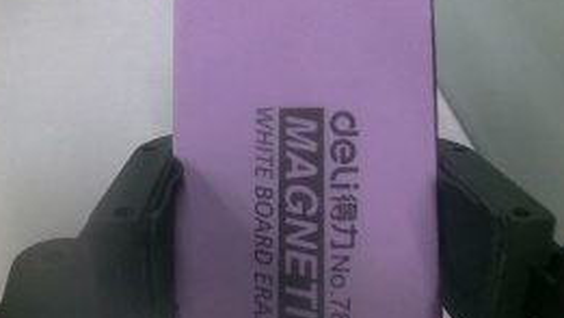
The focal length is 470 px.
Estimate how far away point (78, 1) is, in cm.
20.6
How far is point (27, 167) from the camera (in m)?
0.17
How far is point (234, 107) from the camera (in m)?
0.09
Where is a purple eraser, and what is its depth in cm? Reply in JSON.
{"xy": [305, 228], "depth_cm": 8.6}
